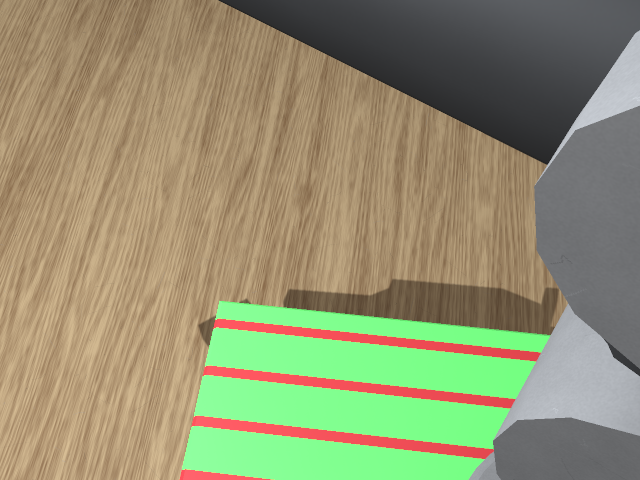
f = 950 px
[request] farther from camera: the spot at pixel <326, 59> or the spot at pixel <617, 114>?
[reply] the spot at pixel <326, 59>
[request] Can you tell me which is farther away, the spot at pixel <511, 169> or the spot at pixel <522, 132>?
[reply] the spot at pixel <511, 169>
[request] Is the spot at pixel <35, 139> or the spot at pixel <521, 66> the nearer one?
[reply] the spot at pixel <521, 66>
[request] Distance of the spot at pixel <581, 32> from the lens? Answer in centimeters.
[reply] 18.7 centimetres
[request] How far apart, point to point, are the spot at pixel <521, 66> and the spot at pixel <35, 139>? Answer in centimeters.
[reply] 137.4 centimetres
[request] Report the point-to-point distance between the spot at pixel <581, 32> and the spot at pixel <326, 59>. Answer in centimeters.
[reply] 141.3 centimetres
